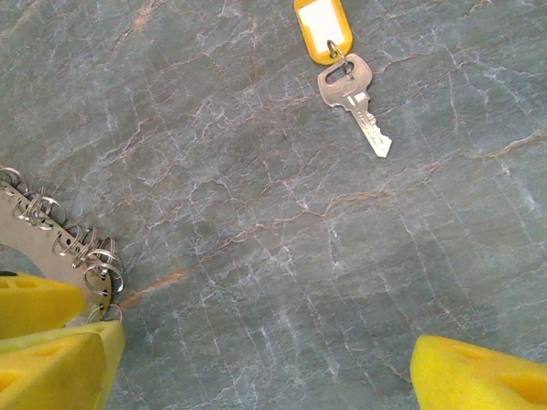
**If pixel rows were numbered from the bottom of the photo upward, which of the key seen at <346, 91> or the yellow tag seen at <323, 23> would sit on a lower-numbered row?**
The key.

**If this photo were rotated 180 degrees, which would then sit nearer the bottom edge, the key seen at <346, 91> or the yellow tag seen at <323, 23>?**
The yellow tag.

